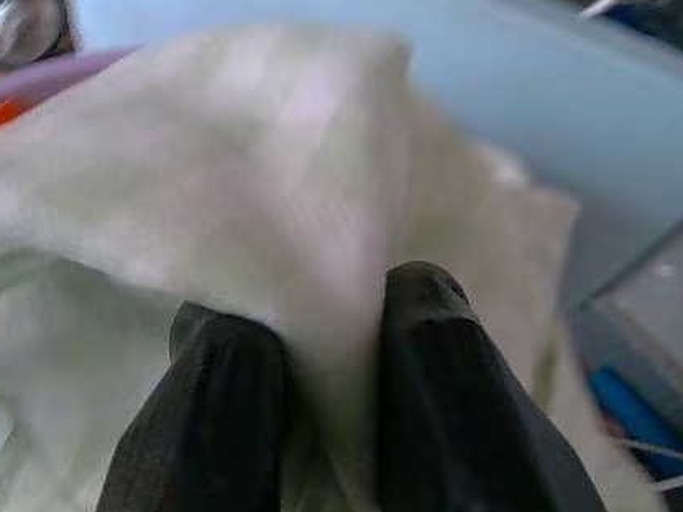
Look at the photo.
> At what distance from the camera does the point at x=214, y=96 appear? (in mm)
Roughly 111 mm from the viewpoint.
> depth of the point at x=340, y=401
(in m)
0.076 m, roughly.
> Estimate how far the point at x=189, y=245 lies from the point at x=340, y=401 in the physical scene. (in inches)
Looks like 1.0 in.
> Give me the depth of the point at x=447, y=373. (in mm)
The point at x=447, y=373 sits about 68 mm away.
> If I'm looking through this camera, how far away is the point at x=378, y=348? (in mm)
I'd estimate 76 mm.
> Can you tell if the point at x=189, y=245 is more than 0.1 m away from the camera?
No
